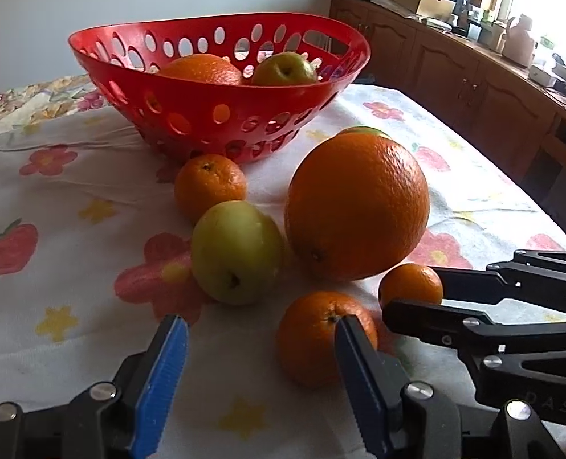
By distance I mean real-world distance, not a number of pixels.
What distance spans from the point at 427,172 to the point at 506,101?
1.124 meters

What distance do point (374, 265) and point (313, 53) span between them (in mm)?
247

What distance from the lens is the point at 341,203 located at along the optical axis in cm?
16.0

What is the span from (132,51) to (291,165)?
0.652 feet

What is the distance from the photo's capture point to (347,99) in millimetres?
411

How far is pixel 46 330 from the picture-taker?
0.151 meters

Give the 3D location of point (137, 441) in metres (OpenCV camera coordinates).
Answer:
(-0.032, 0.047, 0.062)

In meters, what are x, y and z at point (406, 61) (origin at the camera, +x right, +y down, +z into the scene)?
(0.610, -0.819, 1.499)

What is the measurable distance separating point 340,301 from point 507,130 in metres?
1.335

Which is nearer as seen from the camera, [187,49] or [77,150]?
[77,150]

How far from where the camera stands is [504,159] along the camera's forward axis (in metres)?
1.154

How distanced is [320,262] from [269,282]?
2.8 cm

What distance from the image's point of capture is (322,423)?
0.144 meters

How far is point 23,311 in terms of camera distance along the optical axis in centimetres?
15.5

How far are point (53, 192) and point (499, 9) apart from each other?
210.8cm

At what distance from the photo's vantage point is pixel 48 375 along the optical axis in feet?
0.439

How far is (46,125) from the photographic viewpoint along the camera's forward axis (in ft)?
0.968

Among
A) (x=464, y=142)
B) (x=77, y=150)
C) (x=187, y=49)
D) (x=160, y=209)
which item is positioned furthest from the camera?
(x=464, y=142)

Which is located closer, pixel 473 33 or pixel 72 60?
pixel 473 33

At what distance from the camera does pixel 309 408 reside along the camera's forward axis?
14.8 centimetres

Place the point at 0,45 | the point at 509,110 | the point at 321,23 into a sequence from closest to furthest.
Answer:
the point at 321,23 < the point at 509,110 < the point at 0,45

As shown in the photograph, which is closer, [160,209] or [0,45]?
[160,209]

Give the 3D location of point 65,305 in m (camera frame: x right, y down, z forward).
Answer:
(-0.120, 0.042, 0.164)
